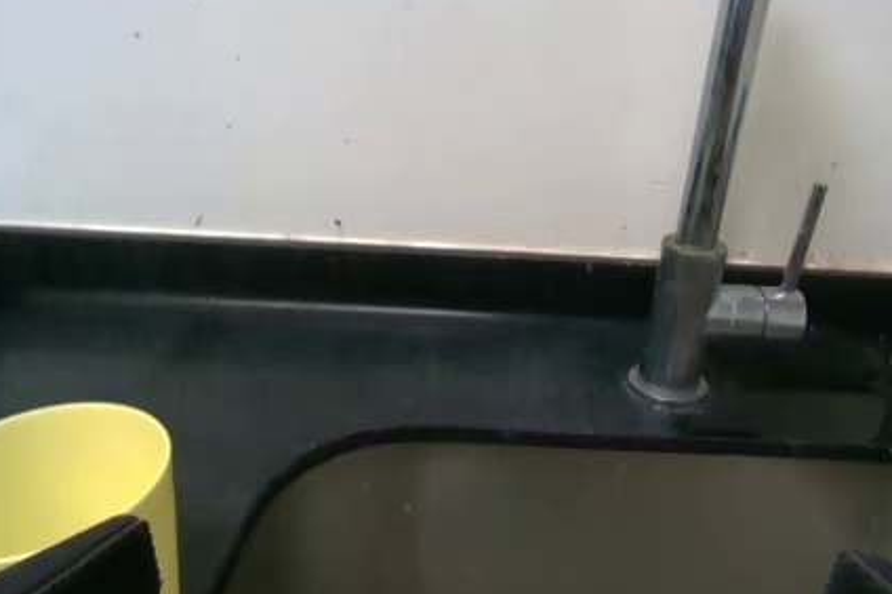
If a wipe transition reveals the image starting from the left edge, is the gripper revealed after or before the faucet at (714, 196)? before
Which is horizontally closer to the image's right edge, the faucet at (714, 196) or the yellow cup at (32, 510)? the faucet
